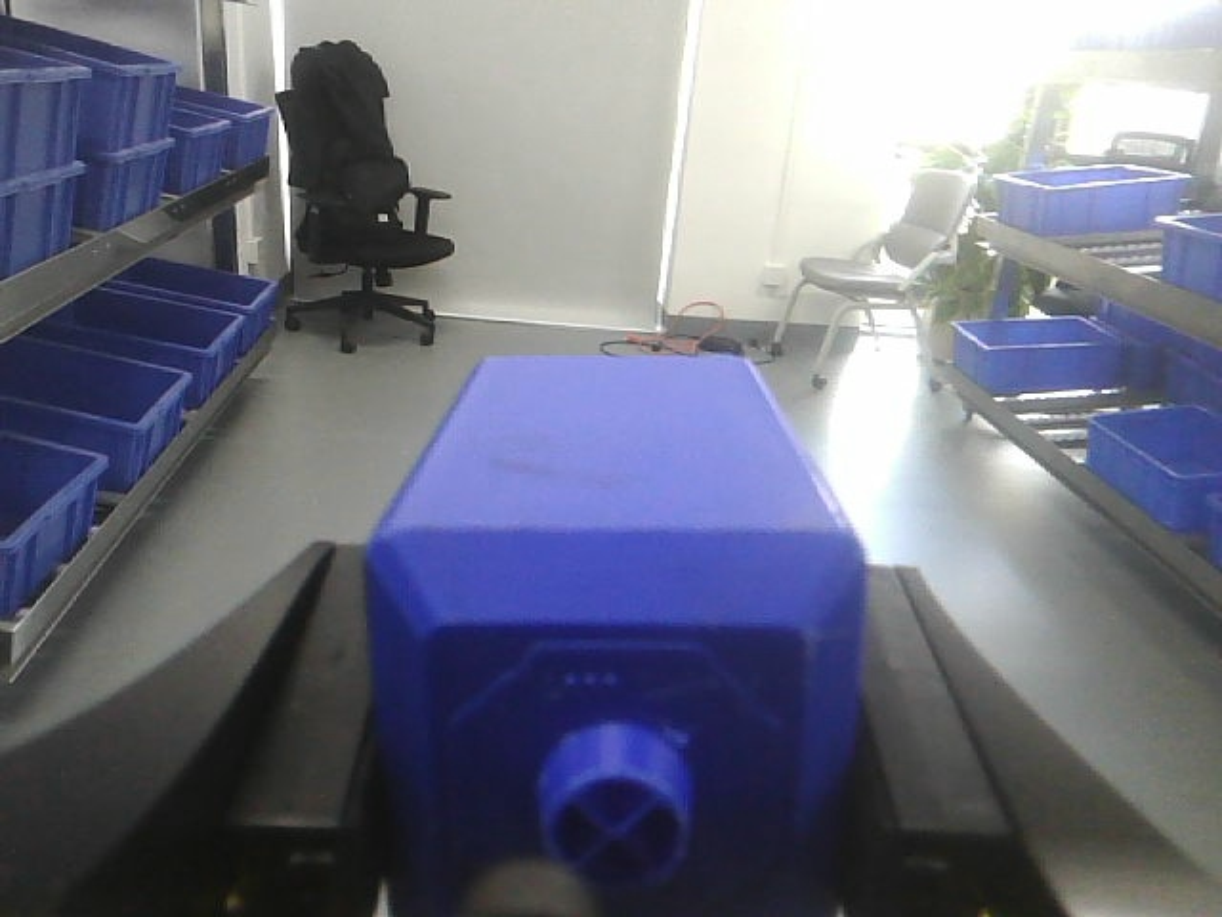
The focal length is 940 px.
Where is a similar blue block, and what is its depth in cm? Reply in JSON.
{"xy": [611, 459], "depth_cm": 9.4}
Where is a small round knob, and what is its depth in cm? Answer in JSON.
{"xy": [615, 799], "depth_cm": 7.4}
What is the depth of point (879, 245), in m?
3.869
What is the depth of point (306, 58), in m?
3.645
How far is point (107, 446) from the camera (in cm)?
186.2
